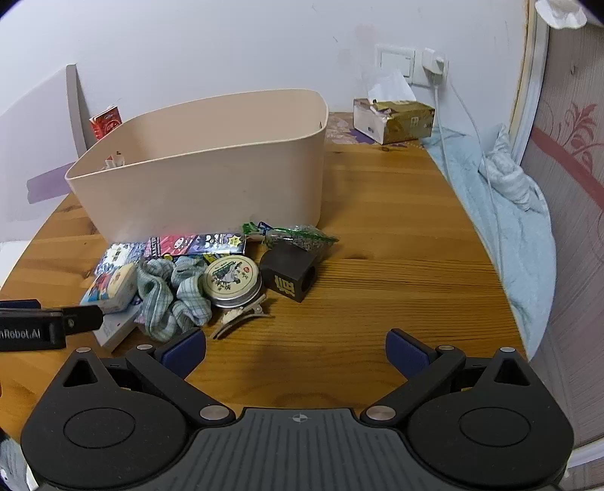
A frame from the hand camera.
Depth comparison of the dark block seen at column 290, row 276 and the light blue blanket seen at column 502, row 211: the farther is the light blue blanket.
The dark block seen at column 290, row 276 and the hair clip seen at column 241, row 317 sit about 53 millimeters from each other.
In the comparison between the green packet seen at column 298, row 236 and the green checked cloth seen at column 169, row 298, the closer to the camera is the green checked cloth.
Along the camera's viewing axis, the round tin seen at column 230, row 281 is 240 millimeters out.
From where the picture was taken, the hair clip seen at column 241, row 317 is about 226 millimeters away.
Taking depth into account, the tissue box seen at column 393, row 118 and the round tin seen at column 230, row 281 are 394 millimeters apart.
